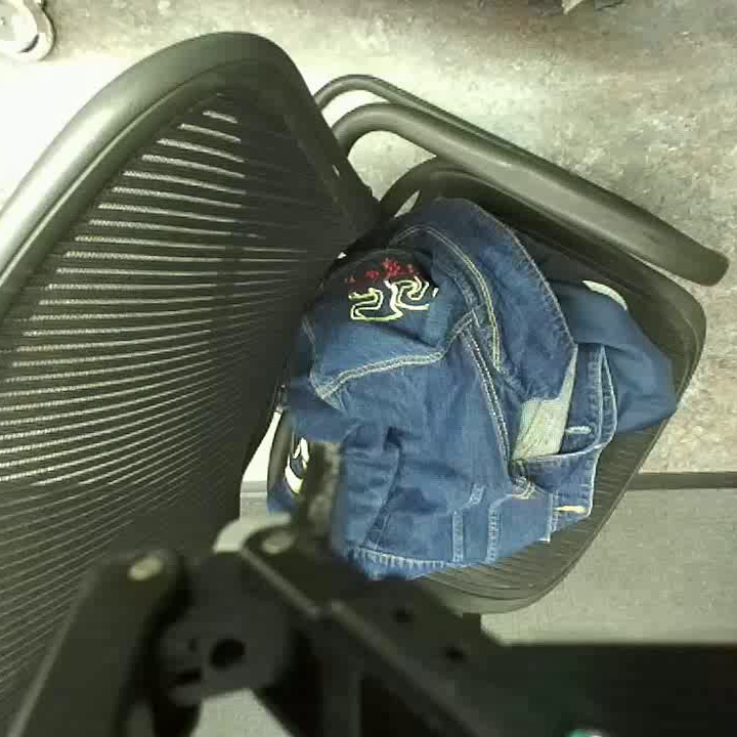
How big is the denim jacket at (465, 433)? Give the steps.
Physical span ≈ 41.3 cm
Edge pixels: (394, 221), (506, 554)
Span in the image = sqrt((506 - 394)^2 + (554 - 221)^2) = 351 px
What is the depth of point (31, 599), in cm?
54.2
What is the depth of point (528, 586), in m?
1.024
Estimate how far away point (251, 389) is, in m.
0.753
